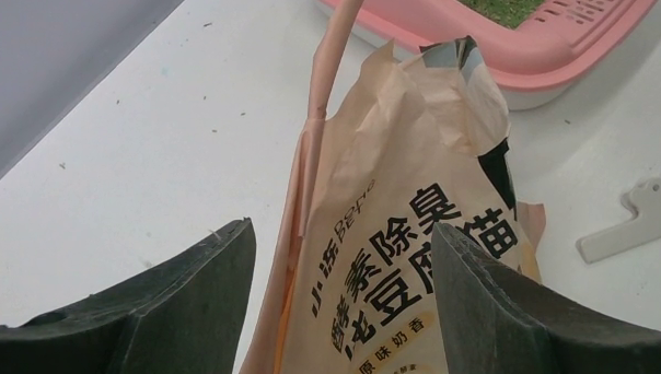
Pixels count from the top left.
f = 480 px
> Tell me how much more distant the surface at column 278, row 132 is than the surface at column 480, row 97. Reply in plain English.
By about 27.4 cm.
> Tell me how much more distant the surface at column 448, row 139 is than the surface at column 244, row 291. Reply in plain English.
By about 9.6 cm.
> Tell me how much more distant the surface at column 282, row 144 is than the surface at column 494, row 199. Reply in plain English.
By about 28.6 cm.
